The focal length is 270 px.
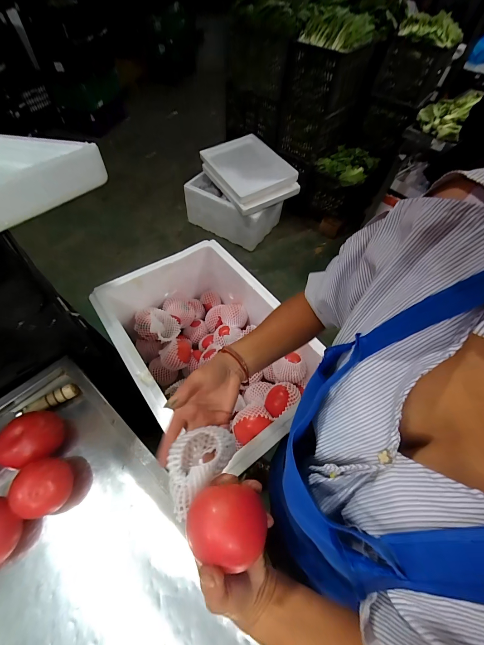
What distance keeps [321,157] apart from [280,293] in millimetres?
1010

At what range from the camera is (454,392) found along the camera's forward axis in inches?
7.32

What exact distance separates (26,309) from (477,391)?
546 mm

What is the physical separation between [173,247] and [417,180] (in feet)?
5.258

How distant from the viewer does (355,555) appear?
0.176 metres

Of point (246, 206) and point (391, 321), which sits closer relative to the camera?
point (391, 321)

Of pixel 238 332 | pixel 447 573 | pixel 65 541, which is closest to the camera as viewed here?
pixel 447 573

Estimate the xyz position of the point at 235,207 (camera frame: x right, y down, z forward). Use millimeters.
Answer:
(-38, -724, 1668)

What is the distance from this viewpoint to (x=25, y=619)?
34.7cm

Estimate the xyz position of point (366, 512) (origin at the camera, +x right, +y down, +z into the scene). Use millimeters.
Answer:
(92, 140, 196)

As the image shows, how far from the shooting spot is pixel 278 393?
584 mm

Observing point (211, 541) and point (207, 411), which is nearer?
point (211, 541)

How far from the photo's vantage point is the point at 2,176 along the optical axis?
1.435ft

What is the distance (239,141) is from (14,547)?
208.4 centimetres

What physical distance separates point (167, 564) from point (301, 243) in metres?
2.016

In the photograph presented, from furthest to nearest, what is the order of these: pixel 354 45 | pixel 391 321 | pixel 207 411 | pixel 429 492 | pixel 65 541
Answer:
pixel 354 45 > pixel 65 541 > pixel 207 411 > pixel 391 321 > pixel 429 492

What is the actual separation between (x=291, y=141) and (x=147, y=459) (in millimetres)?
2022

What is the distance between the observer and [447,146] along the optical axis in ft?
3.946

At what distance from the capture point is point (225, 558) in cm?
21.9

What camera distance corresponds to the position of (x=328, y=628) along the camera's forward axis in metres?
0.244

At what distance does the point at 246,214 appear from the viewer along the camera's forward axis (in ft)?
5.454

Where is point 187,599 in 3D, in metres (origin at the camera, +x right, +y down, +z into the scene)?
(-0.077, 0.391, 0.374)

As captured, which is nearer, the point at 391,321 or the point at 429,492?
the point at 429,492
